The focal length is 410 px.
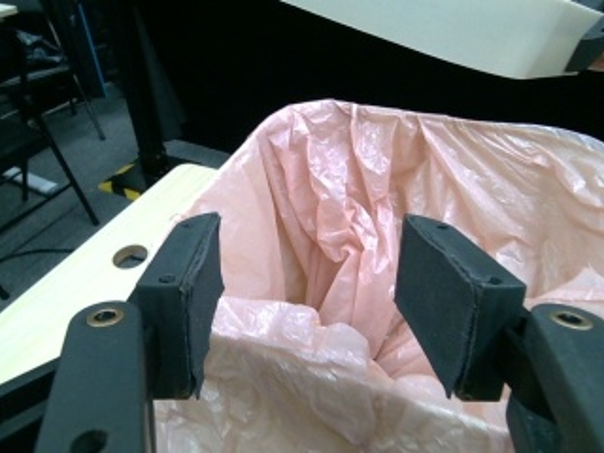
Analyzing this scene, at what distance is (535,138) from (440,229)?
0.504ft

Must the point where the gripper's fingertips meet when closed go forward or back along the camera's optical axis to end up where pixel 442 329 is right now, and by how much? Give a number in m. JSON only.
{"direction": "back", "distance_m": 0.028}

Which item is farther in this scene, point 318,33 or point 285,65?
point 285,65

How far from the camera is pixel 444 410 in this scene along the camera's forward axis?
9.7 centimetres

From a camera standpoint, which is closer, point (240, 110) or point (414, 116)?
point (414, 116)

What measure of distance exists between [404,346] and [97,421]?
0.210 meters

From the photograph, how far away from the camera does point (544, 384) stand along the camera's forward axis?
63 mm

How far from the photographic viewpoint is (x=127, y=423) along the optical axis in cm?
4.7

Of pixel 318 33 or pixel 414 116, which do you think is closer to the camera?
pixel 414 116

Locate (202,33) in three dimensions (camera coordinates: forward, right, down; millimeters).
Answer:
(1387, -343, -667)

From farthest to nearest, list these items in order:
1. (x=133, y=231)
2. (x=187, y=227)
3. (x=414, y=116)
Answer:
(x=133, y=231), (x=414, y=116), (x=187, y=227)

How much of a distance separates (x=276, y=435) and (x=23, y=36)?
222.9cm

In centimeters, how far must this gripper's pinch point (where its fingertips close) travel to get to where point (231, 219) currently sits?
7.8

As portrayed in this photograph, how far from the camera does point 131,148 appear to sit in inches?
80.89

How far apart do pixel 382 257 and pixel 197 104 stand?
5.088ft

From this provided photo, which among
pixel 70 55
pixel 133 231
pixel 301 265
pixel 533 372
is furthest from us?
pixel 70 55

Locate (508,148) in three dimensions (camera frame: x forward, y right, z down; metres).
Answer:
(0.220, 0.107, -0.041)

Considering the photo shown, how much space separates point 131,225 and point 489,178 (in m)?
0.543

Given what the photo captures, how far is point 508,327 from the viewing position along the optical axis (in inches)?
2.98

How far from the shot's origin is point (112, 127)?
2.241 m

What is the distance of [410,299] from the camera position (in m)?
0.099

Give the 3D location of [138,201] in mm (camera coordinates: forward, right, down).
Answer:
(673, -276, -43)

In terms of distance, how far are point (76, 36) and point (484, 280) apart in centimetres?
250.8

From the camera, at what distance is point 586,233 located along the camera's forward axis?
186 mm

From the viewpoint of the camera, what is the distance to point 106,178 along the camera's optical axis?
6.061ft

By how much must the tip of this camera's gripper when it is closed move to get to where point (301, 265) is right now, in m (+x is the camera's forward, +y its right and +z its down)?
(0.141, -0.003, 0.016)

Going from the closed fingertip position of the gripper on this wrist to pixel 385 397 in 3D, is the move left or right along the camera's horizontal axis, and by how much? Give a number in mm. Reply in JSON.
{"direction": "right", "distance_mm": 19}
